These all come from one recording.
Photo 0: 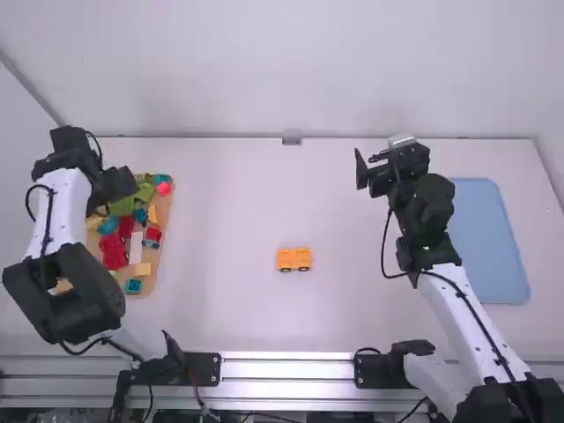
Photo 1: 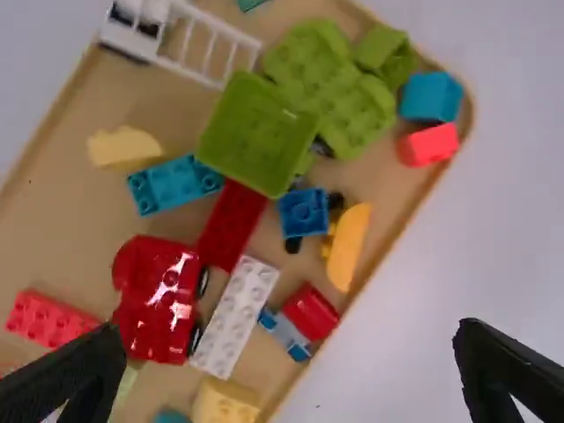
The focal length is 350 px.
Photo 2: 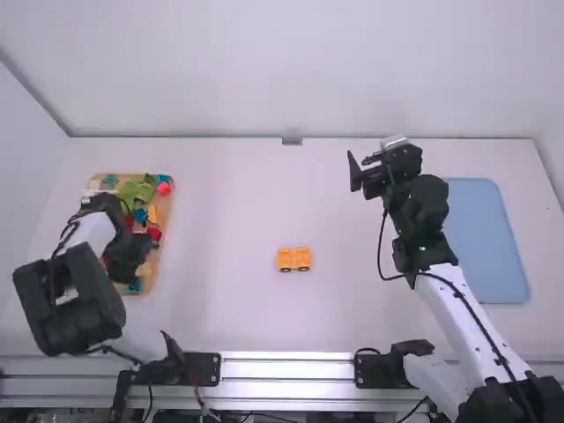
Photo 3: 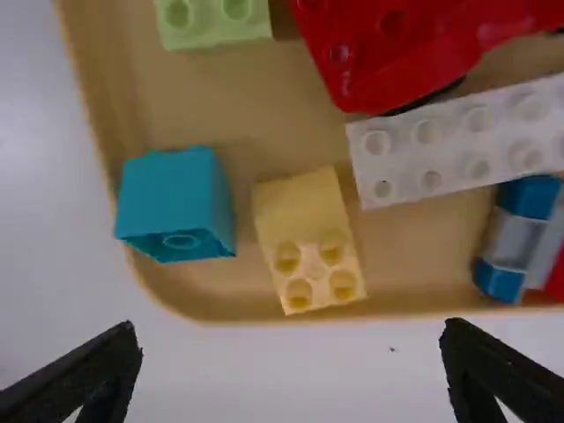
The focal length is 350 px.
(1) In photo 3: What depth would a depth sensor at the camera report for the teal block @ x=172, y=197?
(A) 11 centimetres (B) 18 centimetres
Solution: A
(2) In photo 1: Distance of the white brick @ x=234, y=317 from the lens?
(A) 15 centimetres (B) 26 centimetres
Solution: B
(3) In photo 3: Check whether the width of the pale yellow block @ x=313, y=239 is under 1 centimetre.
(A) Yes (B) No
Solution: B
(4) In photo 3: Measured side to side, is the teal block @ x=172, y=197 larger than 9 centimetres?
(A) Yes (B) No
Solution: B
